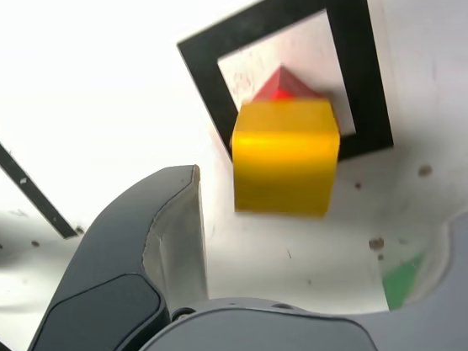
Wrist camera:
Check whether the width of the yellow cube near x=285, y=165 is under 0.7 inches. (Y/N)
N
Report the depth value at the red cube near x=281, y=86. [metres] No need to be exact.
Estimated at 0.16 metres.
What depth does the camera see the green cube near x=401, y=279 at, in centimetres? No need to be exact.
Its depth is about 25 centimetres.
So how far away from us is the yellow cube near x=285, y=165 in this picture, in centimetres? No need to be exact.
13 centimetres or so.
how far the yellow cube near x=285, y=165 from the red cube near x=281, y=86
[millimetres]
53 millimetres or so.
